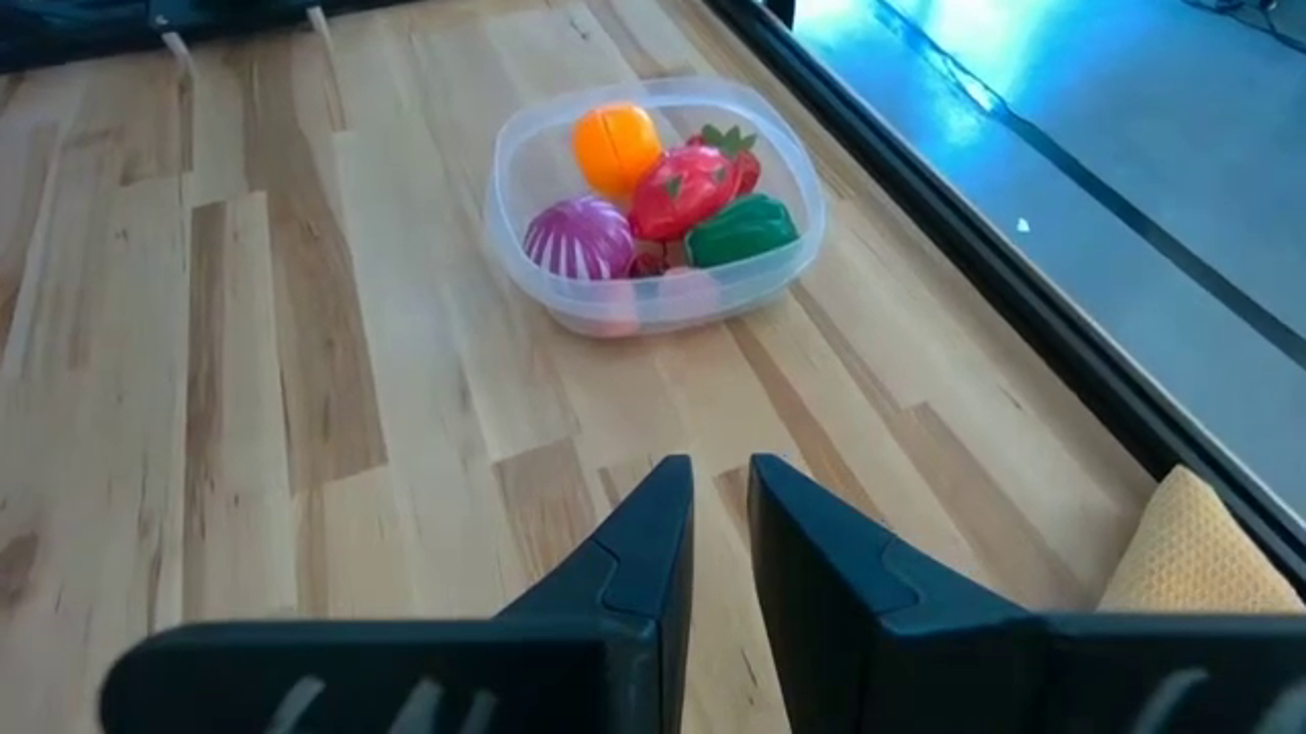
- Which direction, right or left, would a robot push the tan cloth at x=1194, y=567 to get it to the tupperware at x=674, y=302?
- left
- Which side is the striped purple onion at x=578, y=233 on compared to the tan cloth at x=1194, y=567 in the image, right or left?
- left
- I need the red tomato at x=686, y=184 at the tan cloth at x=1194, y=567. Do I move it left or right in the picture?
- right
